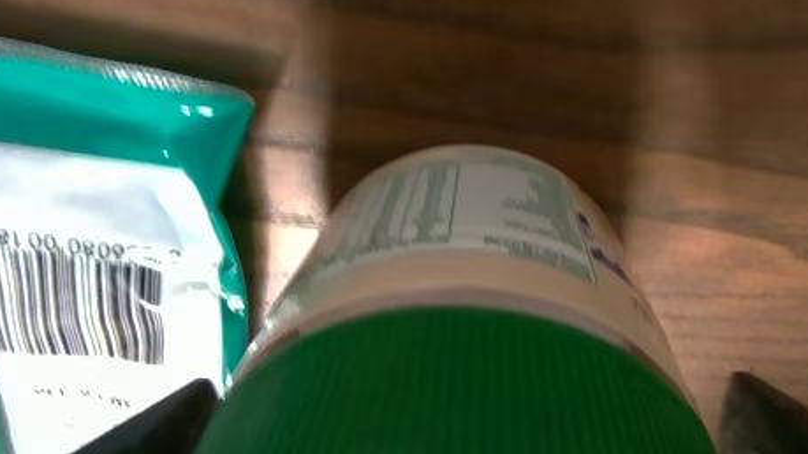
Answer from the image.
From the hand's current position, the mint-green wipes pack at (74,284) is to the left.
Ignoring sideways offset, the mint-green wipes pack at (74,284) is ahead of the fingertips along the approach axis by 28 mm.
